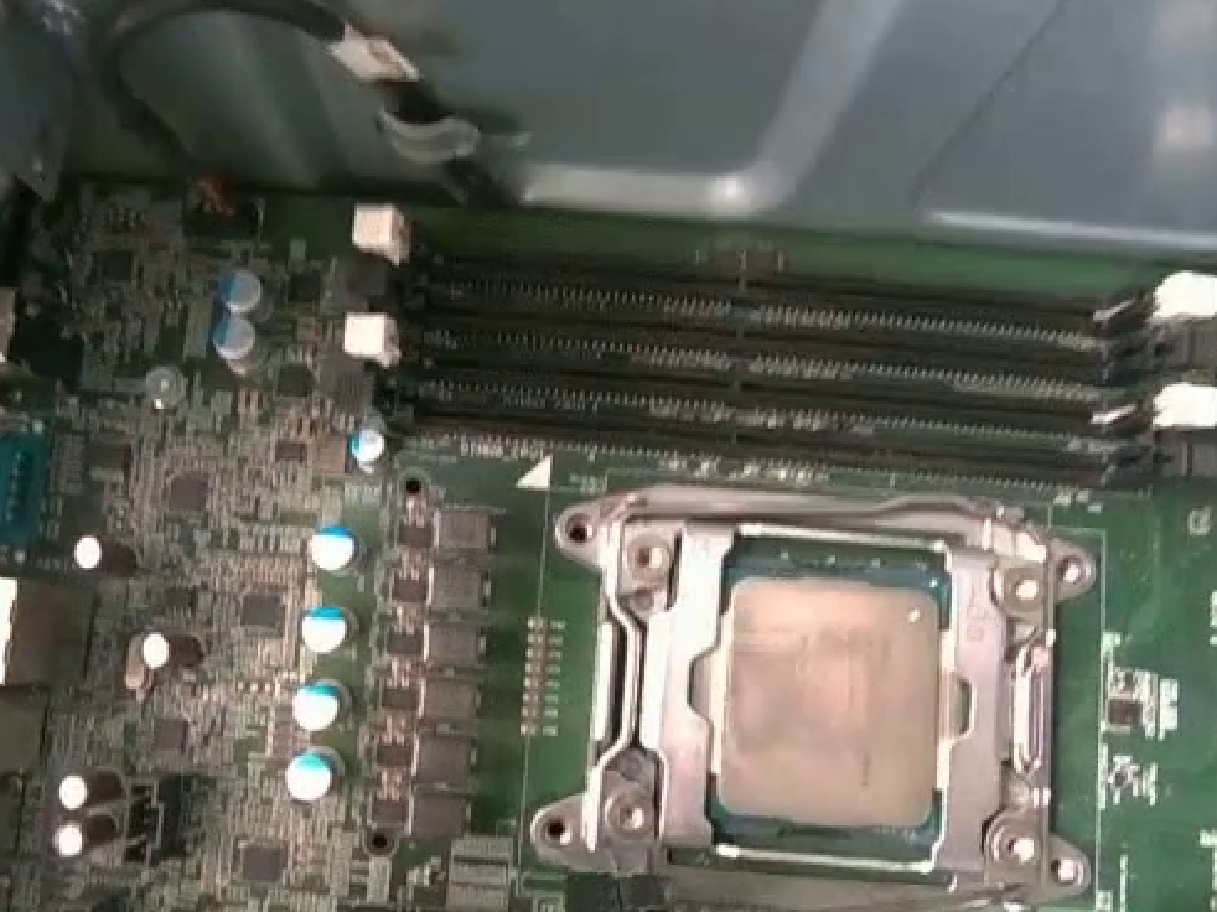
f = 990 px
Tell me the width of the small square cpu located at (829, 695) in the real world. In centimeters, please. About 3.9 centimeters across.
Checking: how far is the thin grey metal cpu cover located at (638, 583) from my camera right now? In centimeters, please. It's about 18.0 centimeters away.
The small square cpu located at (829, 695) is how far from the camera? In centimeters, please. I'd say 17.5 centimeters.
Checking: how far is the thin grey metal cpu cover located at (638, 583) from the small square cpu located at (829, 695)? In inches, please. They're about 1.5 inches apart.
